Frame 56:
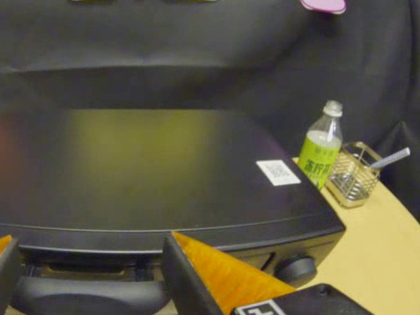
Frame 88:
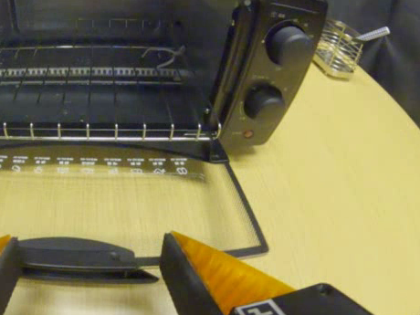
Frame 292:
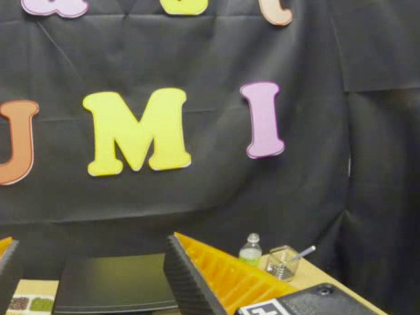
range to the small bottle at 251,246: 768 mm
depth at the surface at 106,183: 889 mm
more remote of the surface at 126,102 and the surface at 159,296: the surface at 126,102
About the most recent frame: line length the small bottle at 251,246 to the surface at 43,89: 817 mm
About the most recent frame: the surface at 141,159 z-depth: 934 mm
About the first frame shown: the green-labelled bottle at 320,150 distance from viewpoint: 449 mm
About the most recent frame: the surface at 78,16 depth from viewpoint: 784 mm
